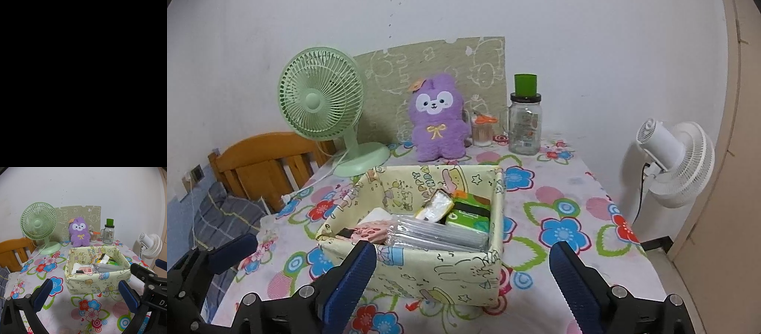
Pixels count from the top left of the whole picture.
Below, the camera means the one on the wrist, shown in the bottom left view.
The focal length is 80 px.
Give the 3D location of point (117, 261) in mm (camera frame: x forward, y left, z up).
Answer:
(284, -132, -43)

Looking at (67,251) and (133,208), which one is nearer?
(67,251)

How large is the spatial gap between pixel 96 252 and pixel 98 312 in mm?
223

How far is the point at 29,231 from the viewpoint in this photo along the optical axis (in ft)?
1.12

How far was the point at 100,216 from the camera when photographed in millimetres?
592

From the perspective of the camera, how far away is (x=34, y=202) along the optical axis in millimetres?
441

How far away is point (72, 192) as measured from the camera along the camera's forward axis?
1.524 feet

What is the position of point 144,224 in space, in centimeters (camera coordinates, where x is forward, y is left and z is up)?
(66.7, -68.6, 31.9)

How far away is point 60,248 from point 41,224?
0.22 metres

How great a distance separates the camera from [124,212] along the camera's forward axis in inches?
23.21

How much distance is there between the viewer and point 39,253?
1.551 feet

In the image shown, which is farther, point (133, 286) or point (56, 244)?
point (56, 244)

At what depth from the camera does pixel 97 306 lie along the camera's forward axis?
0.19 meters

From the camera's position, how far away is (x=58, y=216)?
0.54 m

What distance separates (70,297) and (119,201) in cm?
75.3

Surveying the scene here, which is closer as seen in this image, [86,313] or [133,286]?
[86,313]

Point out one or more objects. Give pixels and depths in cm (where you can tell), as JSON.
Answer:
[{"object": "pale yellow fabric box", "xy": [97, 282], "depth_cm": 19.1}, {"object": "pink pouch", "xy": [85, 269], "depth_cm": 20.8}, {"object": "floral tablecloth", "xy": [90, 308], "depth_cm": 18.4}, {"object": "green desk fan", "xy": [39, 227], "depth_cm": 34.3}, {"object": "clear silvery pack", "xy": [107, 268]}, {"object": "green lid", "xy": [110, 222], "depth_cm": 49.5}]

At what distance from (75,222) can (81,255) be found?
0.995 ft
